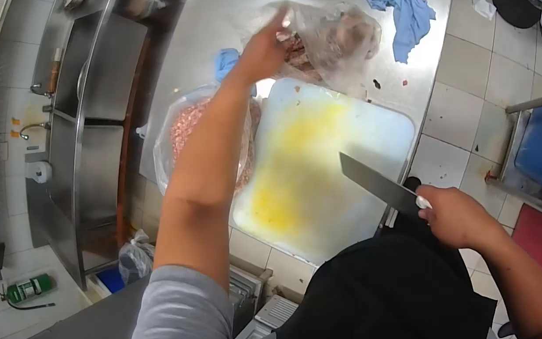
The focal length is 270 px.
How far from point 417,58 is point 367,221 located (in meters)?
0.385

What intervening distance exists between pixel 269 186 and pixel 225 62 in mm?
346

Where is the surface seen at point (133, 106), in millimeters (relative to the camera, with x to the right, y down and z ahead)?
(-1011, -451, 1755)

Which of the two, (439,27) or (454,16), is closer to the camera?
(439,27)

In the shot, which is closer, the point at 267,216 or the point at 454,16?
the point at 267,216

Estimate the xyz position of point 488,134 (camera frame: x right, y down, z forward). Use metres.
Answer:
(1.135, -0.190, 1.076)

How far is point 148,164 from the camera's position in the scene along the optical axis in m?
0.853

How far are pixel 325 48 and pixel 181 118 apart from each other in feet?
1.387

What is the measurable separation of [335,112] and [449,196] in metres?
0.308

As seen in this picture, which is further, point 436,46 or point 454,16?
point 454,16

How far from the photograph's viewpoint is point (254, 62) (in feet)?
1.465

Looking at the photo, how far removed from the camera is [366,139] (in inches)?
21.48

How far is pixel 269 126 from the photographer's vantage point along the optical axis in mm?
630

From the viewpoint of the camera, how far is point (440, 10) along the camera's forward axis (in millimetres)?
467

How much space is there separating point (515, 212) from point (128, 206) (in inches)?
109.82

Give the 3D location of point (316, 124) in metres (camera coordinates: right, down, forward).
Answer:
(0.100, -0.099, 0.584)

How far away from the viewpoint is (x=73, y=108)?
4.522 ft

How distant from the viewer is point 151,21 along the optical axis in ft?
4.819

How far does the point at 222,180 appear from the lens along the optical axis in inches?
15.04

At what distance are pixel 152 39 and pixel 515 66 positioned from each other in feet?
7.377

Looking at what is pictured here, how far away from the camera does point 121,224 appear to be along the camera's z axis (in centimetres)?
202.3
